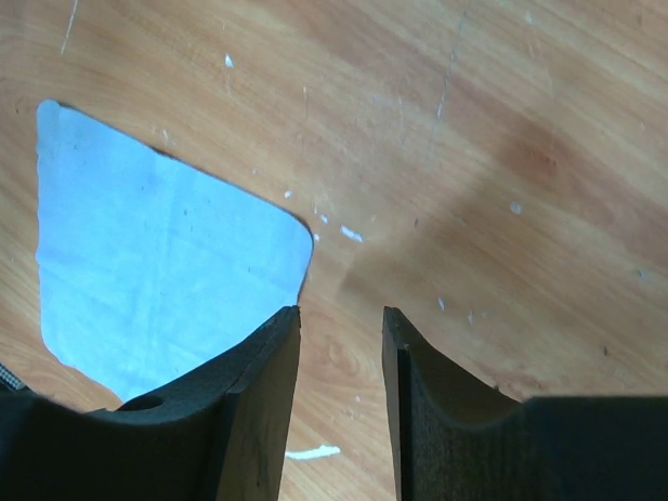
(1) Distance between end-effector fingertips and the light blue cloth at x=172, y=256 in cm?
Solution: 8.7 centimetres
